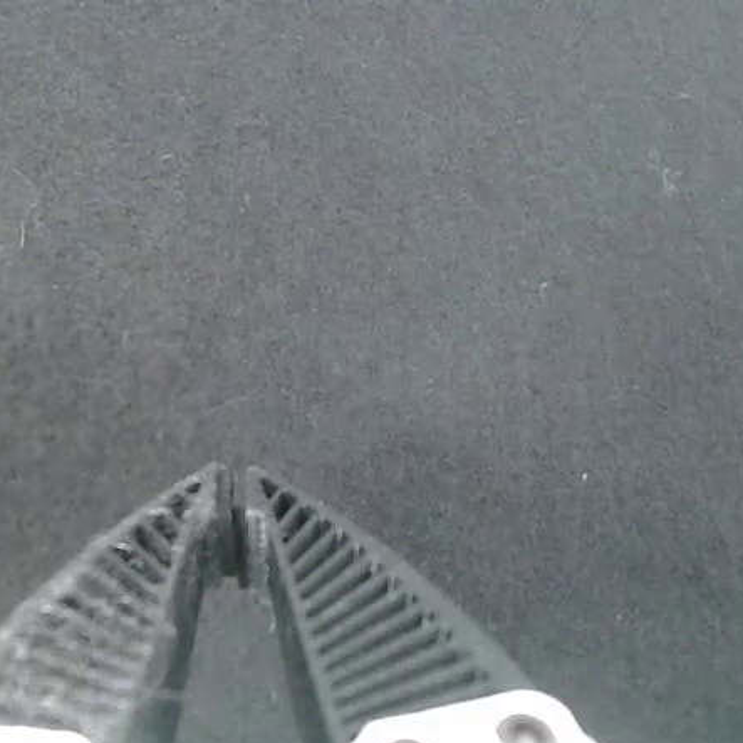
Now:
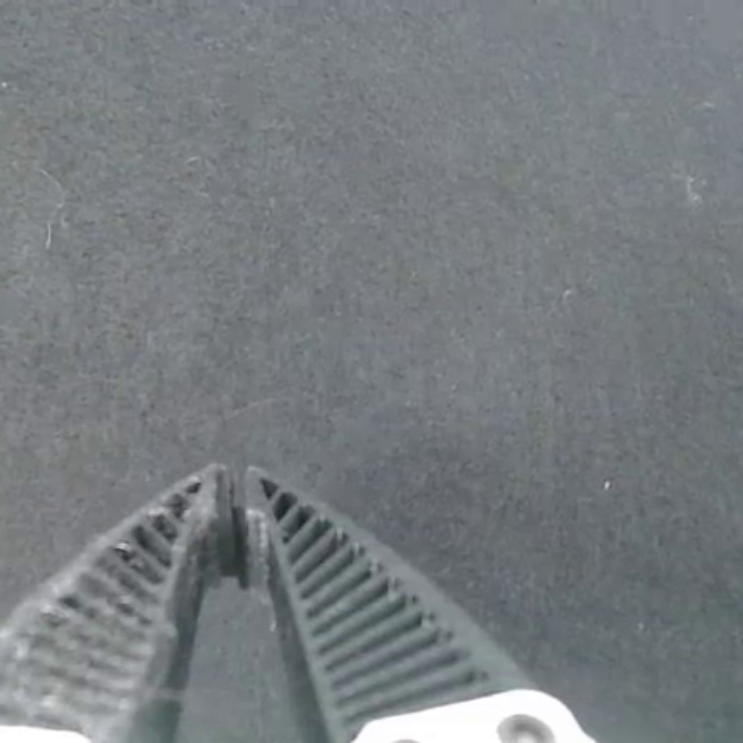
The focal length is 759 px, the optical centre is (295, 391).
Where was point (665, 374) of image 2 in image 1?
[641, 365]
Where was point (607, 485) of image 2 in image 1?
[585, 476]
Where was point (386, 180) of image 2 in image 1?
[361, 175]
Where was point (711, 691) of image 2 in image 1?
[691, 680]
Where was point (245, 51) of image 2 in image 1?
[218, 47]
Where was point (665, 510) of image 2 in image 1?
[642, 500]
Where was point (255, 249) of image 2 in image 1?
[230, 245]
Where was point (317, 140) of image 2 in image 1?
[292, 135]
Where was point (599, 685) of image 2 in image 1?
[578, 675]
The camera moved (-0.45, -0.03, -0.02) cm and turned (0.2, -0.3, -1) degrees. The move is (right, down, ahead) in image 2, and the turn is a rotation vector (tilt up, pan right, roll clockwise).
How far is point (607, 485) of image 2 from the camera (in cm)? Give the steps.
Same point in image 1: (585, 476)
Lens distortion: small
With the camera's turn undone = (585, 476) rotated by (-0.2, 0.3, 1) degrees = (588, 484)
Parallax in x = 588 - 607 = -19 px
Pixels from centre = 588 - 295 = 293 px
Depth = (focal length * move right - pixels from centre * move ahead) / parallax = (759 * (-0.45) - 293 * (-0.02)) / (-19) = (-341.55 - (-5.86)) / (-19) = -335.69 / (-19) = 17.7 cm
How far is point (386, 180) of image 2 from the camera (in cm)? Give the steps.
Same point in image 1: (361, 175)
Lens distortion: small
With the camera's turn undone = (361, 175) rotated by (-0.2, 0.3, 1) degrees = (369, 179)
Parallax in x = 369 - 386 = -17 px
Pixels from centre = 369 - 295 = 74 px
Depth = (focal length * move right - pixels from centre * move ahead) / parallax = (759 * (-0.45) - 74 * (-0.02)) / (-17) = (-341.55 - (-1.48)) / (-17) = -340.07 / (-17) = 20.0 cm
